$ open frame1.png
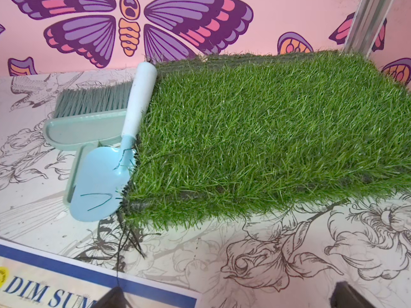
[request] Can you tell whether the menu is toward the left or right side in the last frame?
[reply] left
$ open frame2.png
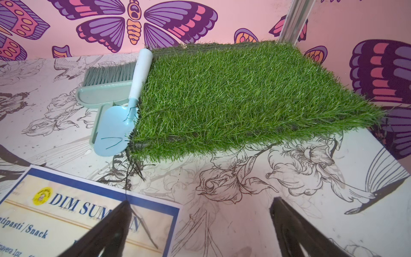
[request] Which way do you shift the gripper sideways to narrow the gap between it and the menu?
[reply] left
